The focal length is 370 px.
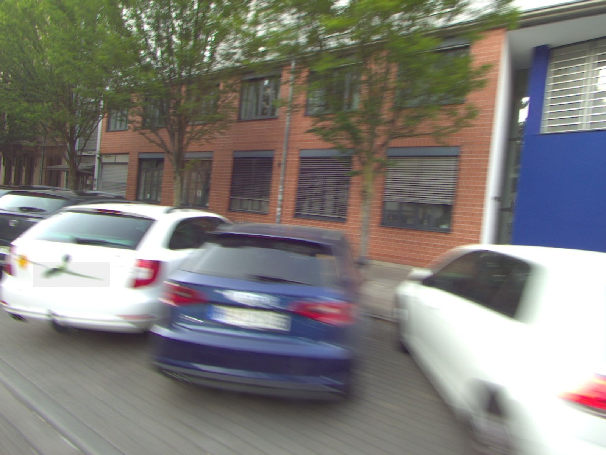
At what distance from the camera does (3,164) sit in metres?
31.5

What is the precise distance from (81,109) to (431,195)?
15297 millimetres

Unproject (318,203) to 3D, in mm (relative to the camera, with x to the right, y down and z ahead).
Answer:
(719, -1026, 16570)

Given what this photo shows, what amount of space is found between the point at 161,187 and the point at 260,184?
376 inches

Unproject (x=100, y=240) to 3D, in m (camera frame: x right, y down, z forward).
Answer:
(-1.94, 0.12, 3.72)

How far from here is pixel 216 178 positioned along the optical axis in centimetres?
1713

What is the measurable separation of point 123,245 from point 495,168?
1082 centimetres

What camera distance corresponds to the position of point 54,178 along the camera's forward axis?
87.5ft

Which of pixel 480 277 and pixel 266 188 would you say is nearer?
pixel 480 277

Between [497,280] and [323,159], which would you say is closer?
[497,280]

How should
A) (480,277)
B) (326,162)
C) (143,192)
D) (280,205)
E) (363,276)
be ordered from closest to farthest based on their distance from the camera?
(480,277) < (363,276) < (280,205) < (326,162) < (143,192)

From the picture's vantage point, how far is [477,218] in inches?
415

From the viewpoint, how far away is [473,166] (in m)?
10.7

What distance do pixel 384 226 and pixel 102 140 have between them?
1888cm

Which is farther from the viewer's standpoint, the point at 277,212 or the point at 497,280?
the point at 277,212

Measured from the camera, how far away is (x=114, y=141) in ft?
73.2

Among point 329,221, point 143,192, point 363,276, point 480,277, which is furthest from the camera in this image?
point 143,192

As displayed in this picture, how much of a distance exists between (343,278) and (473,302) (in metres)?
1.02

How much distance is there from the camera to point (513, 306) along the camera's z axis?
7.21 ft

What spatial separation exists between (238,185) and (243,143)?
1.70 meters

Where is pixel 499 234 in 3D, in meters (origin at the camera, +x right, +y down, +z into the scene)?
(6.90, 0.23, 12.76)

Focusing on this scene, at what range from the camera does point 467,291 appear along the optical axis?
289 centimetres

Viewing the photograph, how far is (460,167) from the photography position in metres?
10.9
